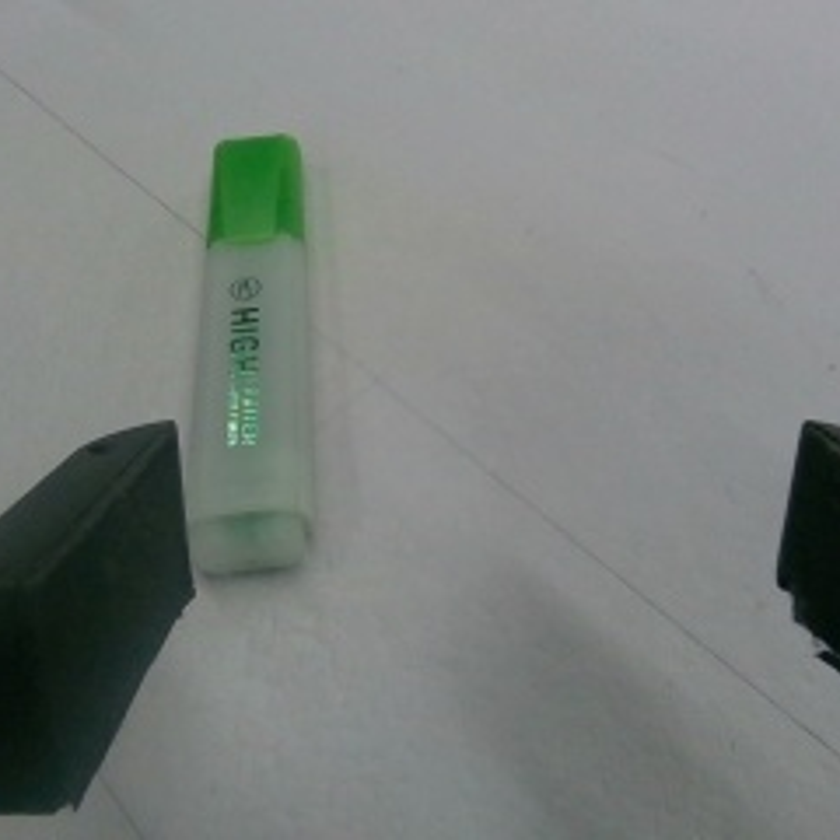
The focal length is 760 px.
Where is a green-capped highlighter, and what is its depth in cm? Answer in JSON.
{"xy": [250, 498], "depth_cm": 14.7}
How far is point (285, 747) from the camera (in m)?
0.14
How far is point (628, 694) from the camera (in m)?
0.14
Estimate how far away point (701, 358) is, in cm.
17.8
